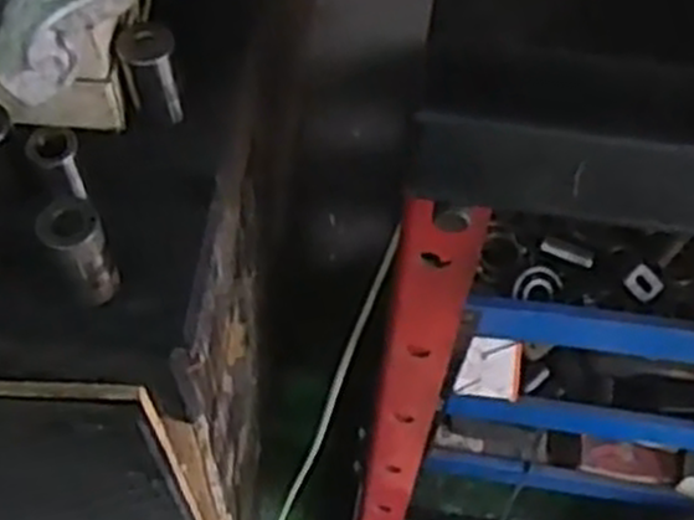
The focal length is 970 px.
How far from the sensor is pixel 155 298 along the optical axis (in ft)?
1.56

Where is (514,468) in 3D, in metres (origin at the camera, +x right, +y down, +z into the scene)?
(0.223, 0.277, 1.303)

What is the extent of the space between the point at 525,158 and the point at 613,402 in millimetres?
708

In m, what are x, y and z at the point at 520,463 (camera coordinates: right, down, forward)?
(0.230, 0.270, 1.300)

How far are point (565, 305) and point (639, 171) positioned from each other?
414mm

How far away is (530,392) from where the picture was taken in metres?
1.12

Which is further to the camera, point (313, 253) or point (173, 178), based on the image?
point (313, 253)

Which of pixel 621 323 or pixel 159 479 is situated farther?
pixel 621 323

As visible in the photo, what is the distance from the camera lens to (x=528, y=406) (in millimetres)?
1118

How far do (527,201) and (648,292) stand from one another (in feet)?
1.51

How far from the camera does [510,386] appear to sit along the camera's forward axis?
1065 mm

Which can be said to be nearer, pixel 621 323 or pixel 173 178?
pixel 173 178

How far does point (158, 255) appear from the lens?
48.7cm

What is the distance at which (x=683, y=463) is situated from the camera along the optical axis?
1.25 m

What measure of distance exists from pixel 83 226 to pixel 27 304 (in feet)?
0.23

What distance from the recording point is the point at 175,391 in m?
0.50

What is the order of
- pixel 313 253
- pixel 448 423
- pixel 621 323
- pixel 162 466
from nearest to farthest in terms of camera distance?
1. pixel 162 466
2. pixel 621 323
3. pixel 448 423
4. pixel 313 253

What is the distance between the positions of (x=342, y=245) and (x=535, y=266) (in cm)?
54.0

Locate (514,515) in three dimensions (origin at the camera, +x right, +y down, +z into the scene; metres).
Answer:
(0.232, 0.353, 1.358)

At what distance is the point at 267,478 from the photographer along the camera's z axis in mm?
1335

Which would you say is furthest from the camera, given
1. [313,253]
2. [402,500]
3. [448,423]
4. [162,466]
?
[313,253]

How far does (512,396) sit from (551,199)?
24.12 inches

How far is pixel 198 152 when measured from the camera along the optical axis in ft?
1.70
